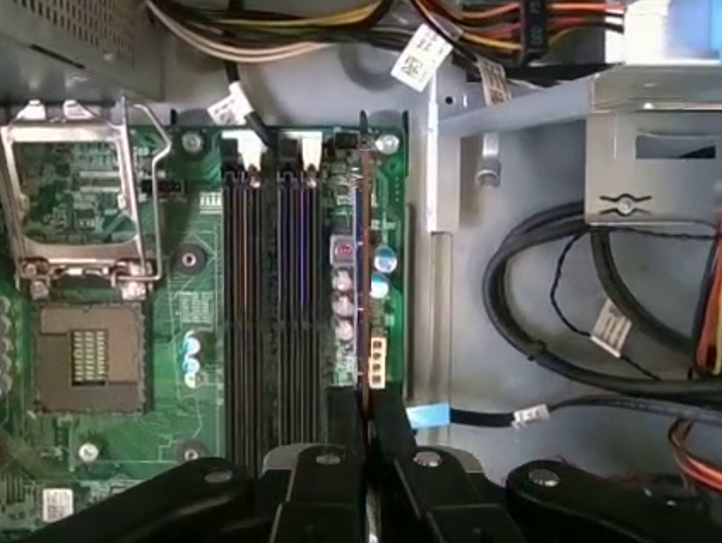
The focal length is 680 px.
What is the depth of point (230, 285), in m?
0.25
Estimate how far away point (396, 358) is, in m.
0.26
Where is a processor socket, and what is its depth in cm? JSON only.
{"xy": [96, 355], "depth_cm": 25.3}
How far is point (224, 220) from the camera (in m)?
0.25
